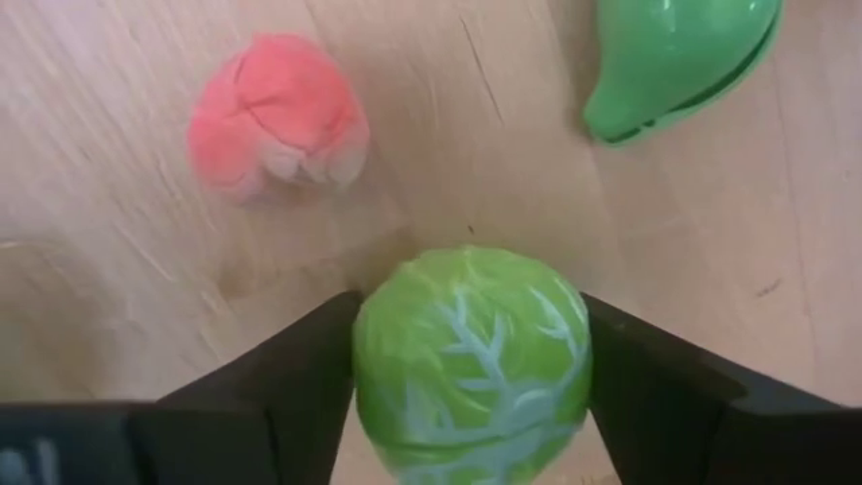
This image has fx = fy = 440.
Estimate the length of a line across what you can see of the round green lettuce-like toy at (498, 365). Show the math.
True size ≈ 4.7 cm
Edge pixels: (354, 365), (590, 365)
Apparent size = 590 - 354 = 236 px
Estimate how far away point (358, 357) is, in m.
0.086
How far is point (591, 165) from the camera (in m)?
0.104
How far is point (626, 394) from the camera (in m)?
0.080
